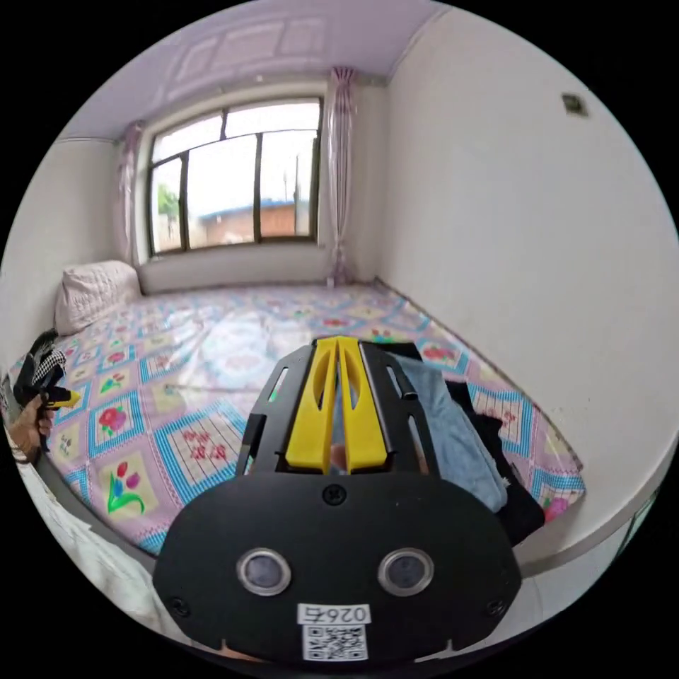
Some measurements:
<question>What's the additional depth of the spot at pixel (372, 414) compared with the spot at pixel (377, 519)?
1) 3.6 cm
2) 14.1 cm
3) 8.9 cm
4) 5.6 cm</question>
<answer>1</answer>
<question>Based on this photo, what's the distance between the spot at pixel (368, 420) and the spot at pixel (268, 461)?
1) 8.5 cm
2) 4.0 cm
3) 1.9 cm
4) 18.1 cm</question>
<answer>2</answer>
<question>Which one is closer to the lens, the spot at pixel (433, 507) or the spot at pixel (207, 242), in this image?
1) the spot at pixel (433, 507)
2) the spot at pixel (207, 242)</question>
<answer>1</answer>
